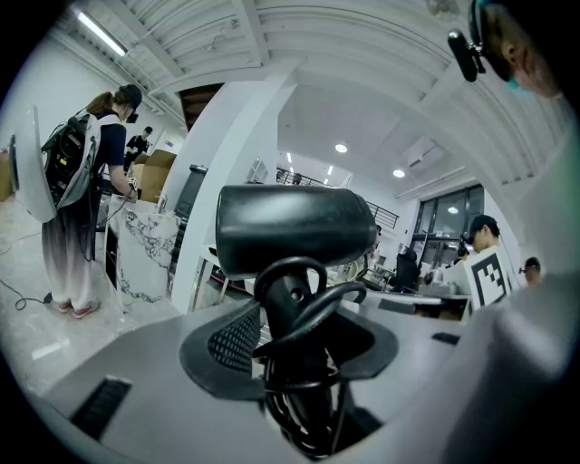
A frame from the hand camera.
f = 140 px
### What distance separates the black hair dryer at (290, 227) from the camera (cm)? Round it. Spell it out.
Ten centimetres

### From the black hair dryer at (290, 227), how far is the spot at pixel (359, 244) (cm)? Round it. Spell it out.
Six centimetres

### The spot at pixel (359, 244) is how far from the camera (cm)? Round it. Spell it out.
Eleven centimetres

### How far from the camera would you say the spot at pixel (207, 231) is (cm)? Round it. Spell it out.
Ninety-four centimetres

